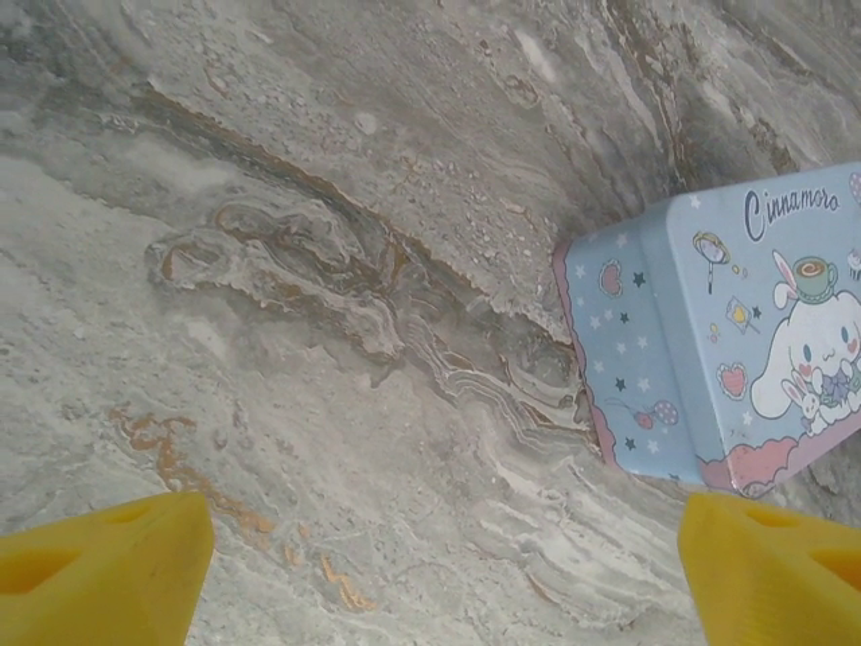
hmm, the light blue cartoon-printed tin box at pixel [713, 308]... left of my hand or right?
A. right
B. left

A

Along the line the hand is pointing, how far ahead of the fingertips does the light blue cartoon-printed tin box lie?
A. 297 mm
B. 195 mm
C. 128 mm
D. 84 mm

C

